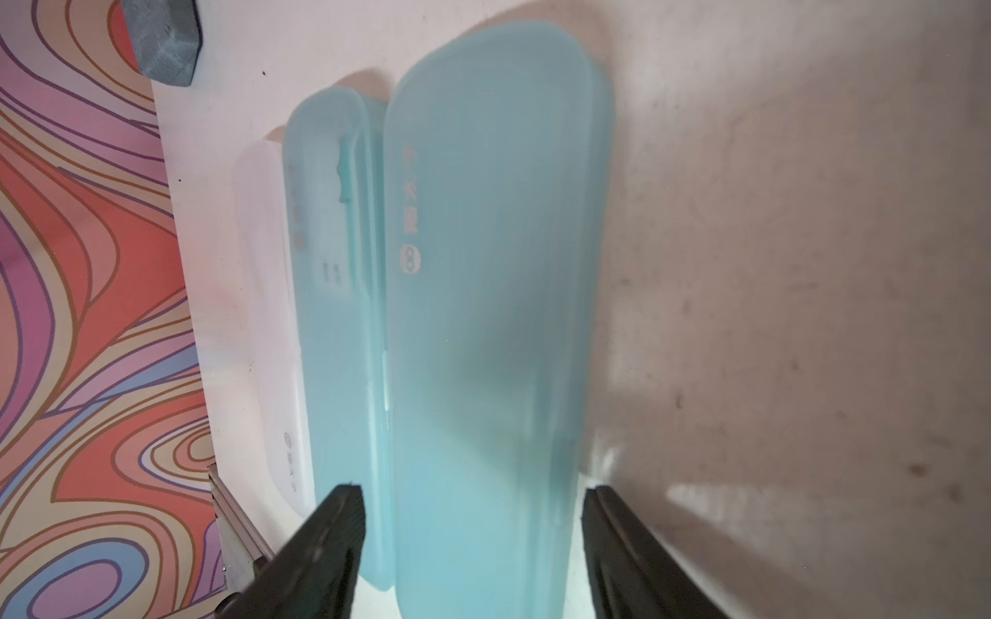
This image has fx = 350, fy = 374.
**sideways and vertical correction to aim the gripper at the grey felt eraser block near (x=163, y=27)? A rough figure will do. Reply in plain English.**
Adjust 238 millimeters left and 149 millimeters up.

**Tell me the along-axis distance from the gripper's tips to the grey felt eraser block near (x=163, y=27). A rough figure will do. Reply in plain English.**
254 millimeters.

